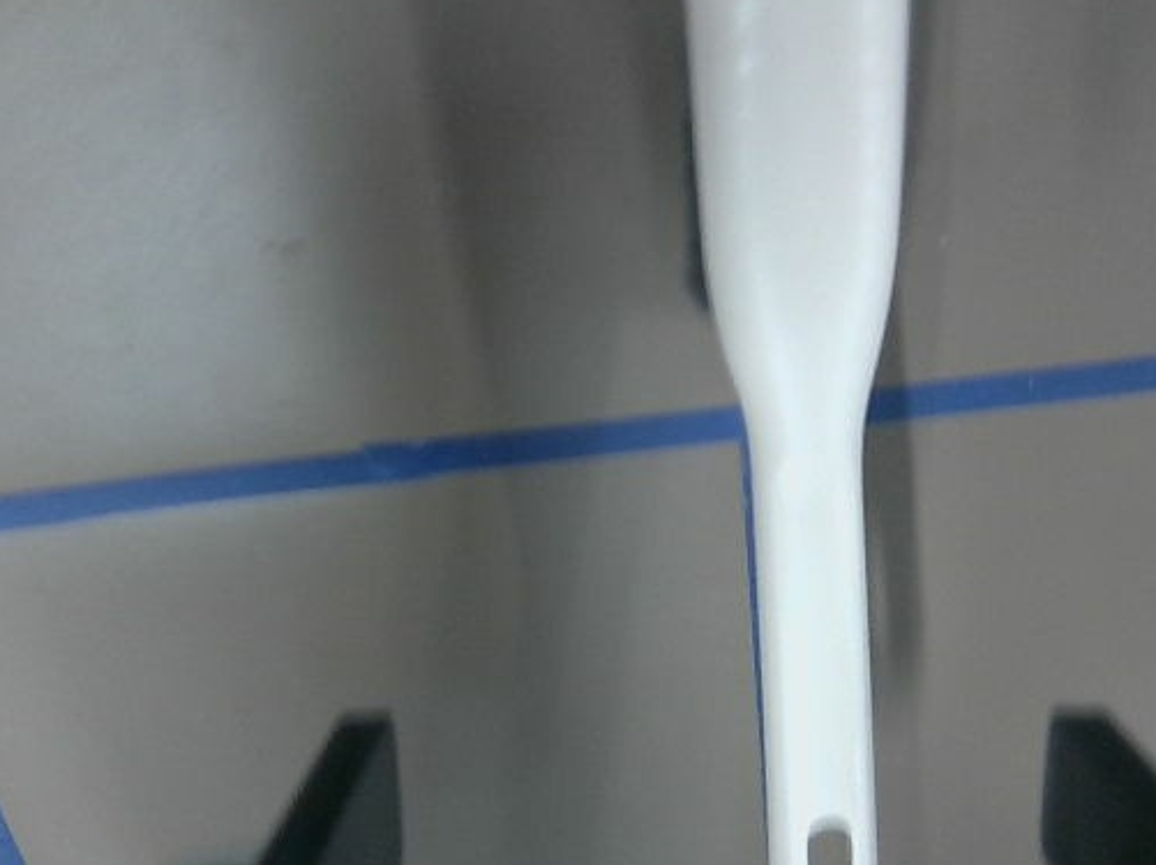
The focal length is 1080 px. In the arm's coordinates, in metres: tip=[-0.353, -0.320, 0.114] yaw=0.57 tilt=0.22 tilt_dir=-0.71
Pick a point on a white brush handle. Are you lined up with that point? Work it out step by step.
White brush handle: pixel (799, 19)
Spot straight below the gripper: (666, 455)
Error right in the picture ≈ 0.018 m
Error up in the picture ≈ 0.099 m
Picture right, in the arm's axes = (cos(yaw), sin(yaw)) = (cos(0.57), sin(0.57)) = (0.842, 0.540)
Picture up, in the arm's axes = (-sin(yaw), cos(yaw)) = (-0.540, 0.842)
Move = error right × picture right + error up × picture up = 0.018 × (0.842, 0.540) + 0.099 × (-0.540, 0.842) = (-0.038, 0.093) m
Target = tip + move = (-0.353, -0.320) + (-0.038, 0.093) = (-0.391, -0.227) m
Distance to move = √((-0.038)² + 0.093²) = 0.100 m
Lined up (within 0.02 m)? 0.100 ≥ 0.02, so no
